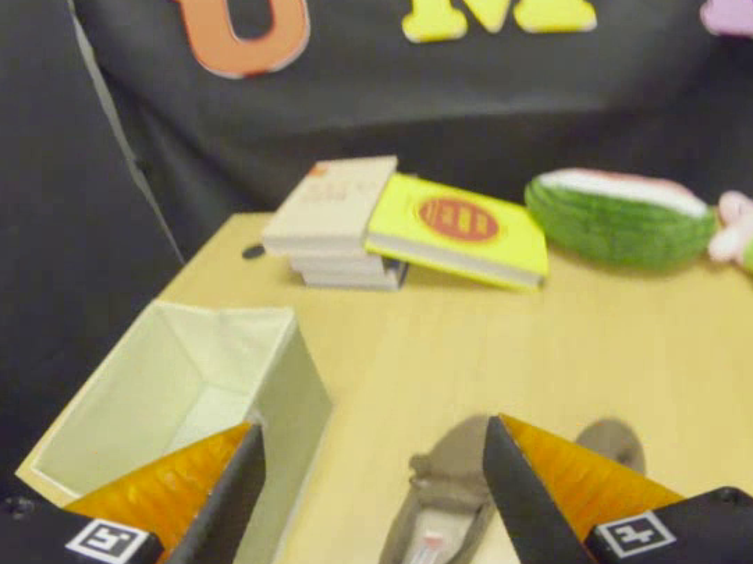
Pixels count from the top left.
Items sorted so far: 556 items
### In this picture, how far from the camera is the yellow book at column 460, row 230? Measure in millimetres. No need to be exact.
approx. 637 millimetres

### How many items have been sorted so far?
556 items

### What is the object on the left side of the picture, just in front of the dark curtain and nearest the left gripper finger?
It is an open, pale cream-coloured box.

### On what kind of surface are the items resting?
The items are resting on a light wood-coloured tabletop.

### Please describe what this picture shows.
The picture shows a gripper with orange-and-black fingers above a light wooden table that holds an open box, a stack of books, a watermelon-like plush toy and a small pouch-like item, with a black cloth bearing colourful letters behind.

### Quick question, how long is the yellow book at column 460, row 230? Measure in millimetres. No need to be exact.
approx. 259 millimetres

